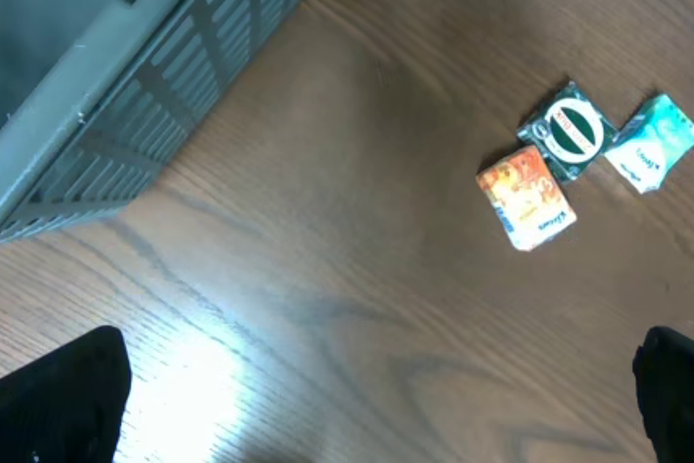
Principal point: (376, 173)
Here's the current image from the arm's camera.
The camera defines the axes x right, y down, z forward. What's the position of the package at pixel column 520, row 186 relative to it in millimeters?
[116, 12, 428]
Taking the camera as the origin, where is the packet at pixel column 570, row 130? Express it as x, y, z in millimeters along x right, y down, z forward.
[165, -36, 449]
